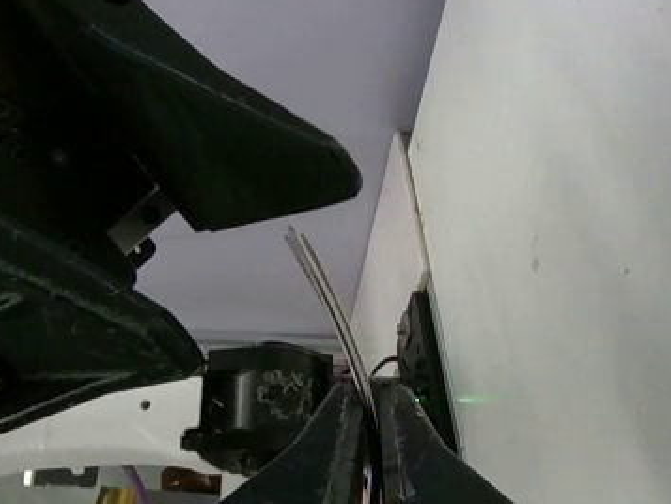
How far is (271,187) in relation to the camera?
0.577 ft

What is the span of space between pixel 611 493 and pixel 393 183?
0.44 meters

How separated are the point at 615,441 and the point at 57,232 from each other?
202mm

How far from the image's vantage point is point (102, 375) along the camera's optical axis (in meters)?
0.15

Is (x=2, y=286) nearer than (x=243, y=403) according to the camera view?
Yes

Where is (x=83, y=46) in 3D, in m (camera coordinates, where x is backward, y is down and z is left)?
(-0.180, -0.049, 0.059)

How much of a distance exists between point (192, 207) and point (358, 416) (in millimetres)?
103

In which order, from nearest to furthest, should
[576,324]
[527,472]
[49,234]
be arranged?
[49,234] → [576,324] → [527,472]

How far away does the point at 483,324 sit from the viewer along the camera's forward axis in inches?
16.43

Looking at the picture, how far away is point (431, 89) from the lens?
584 mm

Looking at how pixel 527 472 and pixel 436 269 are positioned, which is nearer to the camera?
pixel 527 472

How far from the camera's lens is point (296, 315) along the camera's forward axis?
0.90m

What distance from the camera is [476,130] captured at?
463mm

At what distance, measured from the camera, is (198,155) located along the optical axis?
183mm

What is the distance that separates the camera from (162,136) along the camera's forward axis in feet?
0.61

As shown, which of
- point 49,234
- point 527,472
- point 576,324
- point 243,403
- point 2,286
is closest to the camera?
point 2,286

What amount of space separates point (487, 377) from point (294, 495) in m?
0.33

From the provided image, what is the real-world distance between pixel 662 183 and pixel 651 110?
1.14 inches

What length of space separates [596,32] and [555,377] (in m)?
0.15

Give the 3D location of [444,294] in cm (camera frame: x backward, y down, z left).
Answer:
(-50.1, 2.9, -7.5)

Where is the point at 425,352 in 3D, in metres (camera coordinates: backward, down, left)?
(-0.503, 0.069, -0.062)

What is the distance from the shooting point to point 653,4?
263mm

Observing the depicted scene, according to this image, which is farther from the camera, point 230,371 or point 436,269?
point 436,269
